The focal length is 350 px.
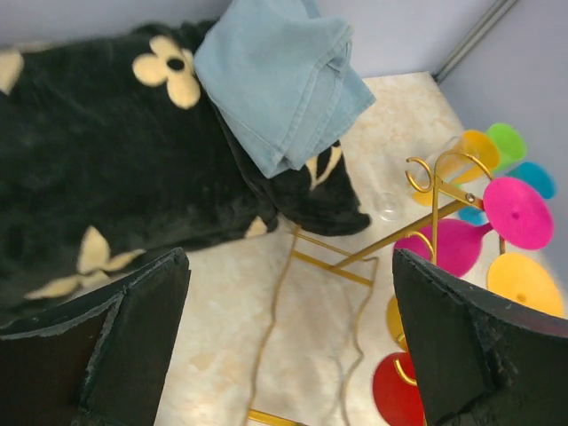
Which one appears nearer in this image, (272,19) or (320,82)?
(272,19)

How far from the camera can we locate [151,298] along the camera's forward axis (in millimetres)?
110

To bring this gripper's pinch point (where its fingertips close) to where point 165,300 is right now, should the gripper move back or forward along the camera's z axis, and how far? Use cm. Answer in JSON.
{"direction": "back", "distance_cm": 2.7}

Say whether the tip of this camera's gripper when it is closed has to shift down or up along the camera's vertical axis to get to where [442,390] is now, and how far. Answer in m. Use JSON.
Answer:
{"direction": "down", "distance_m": 0.032}

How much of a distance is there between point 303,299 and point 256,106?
32.0cm

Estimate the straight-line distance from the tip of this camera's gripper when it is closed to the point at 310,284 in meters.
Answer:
0.46

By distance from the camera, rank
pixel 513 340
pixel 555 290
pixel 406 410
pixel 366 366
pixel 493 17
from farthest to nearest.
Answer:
pixel 493 17 > pixel 366 366 > pixel 406 410 > pixel 555 290 > pixel 513 340

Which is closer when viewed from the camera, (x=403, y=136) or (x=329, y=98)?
(x=329, y=98)

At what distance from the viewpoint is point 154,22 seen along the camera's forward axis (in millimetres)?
469

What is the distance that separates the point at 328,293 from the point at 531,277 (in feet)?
1.12

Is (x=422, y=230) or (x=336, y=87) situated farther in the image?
(x=336, y=87)

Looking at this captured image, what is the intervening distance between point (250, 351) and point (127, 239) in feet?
0.81

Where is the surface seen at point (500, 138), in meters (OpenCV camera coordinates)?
(0.417, -0.147, 0.677)

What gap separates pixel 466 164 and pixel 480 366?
1.718 feet

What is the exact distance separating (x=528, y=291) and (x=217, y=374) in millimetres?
403

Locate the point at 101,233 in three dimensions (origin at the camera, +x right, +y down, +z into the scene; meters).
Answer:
(-0.212, 0.023, 0.390)

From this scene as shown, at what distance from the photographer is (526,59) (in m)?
0.78

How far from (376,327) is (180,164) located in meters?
0.42

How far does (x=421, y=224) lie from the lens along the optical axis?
0.37 metres

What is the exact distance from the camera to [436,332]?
0.340 ft

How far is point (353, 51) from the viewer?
0.76 m

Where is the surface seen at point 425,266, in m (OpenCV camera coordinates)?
(0.047, 0.018, 0.119)

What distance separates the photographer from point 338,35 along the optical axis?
50.9 cm

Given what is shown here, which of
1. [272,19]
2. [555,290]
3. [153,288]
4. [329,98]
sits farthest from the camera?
[329,98]

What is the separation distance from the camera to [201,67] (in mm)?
411

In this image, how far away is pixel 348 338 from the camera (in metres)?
0.58

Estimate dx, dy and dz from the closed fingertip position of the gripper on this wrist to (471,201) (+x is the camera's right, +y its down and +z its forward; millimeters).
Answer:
(169, -30, 171)
